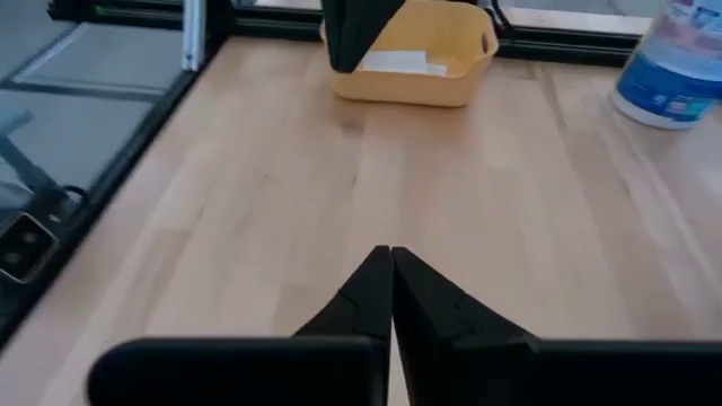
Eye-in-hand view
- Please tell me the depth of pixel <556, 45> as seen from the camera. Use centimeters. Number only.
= 55.3
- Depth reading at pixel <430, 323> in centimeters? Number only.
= 6.6
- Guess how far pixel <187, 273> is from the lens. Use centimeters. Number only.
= 30.6
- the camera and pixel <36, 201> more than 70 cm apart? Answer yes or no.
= no
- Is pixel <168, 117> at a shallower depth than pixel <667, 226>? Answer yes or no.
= no
